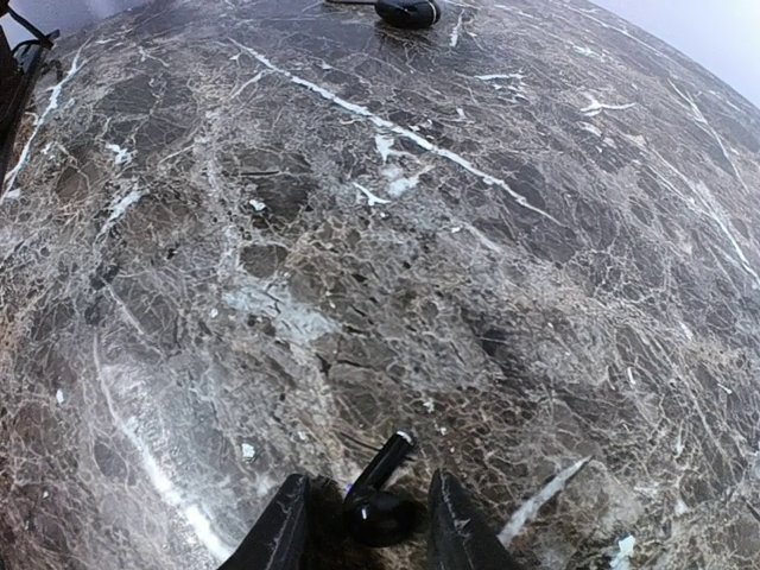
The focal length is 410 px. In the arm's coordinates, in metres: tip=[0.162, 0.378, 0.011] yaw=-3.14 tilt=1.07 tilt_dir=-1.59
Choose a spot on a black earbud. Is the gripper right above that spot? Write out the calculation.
Black earbud: at (378, 519)
Where the gripper would land: (370, 492)
Offset right in the picture ≈ 0.002 m
Offset up in the picture ≈ -0.007 m
Picture right, in the arm's axes = (cos(yaw), sin(yaw)) = (cos(-3.14), sin(-3.14)) = (-1.000, -0.002)
Picture up, in the arm's axes = (-sin(yaw), cos(yaw)) = (0.002, -1.000)
Move = offset right · picture right + offset up · picture up = 0.002 · (-1.000, -0.002) + (-0.007) · (0.002, -1.000) = (-0.002, 0.007) m
Target = tip + move = (0.162, 0.378) + (-0.002, 0.007) = (0.160, 0.385) m
Length of the move = √((-0.002)² + 0.007²) = 0.007 m
Lined up (within 0.02 m)? 0.007 < 0.02, so yes
